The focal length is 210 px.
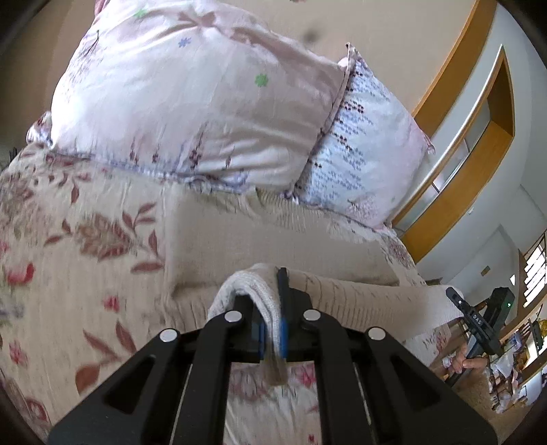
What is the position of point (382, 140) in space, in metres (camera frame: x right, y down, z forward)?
(0.286, -0.213, 0.459)

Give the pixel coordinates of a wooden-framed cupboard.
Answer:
(479, 137)

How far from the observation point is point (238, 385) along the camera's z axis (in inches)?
6.13

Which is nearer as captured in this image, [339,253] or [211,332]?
[211,332]

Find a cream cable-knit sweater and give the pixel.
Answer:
(260,240)

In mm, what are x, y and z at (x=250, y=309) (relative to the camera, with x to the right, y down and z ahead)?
(-9, 36, 83)

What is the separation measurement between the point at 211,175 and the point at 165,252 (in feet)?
0.601

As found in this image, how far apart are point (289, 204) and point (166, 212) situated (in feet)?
0.850

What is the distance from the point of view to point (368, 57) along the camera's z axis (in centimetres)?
37.8

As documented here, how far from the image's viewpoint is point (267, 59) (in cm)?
26.1

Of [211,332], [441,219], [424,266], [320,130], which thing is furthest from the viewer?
[424,266]

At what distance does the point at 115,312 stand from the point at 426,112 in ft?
2.980

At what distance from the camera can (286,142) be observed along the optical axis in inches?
14.80

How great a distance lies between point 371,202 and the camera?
1.838ft

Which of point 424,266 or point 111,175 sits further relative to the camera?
point 424,266

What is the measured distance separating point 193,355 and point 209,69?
0.322 meters

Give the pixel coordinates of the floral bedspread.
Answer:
(85, 246)

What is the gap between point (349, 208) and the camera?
0.561m

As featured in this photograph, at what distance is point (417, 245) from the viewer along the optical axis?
1588 mm

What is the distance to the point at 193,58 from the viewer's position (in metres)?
0.214
